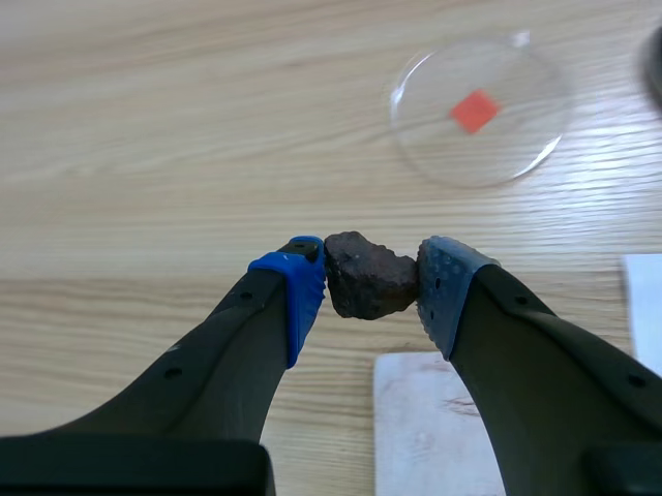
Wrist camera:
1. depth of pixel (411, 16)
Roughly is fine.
About 239 millimeters from the camera.
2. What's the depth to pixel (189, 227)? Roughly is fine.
Close to 247 millimeters.
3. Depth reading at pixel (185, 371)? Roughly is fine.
Close to 74 millimeters.
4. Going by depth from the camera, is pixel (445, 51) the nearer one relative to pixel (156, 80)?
Yes.
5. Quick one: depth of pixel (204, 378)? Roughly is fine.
73 millimeters, roughly.
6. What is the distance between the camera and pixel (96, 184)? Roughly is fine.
Close to 275 millimeters.
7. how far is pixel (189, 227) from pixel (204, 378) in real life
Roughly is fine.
Around 190 millimeters, point to point.
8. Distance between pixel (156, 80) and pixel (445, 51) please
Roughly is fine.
194 millimeters
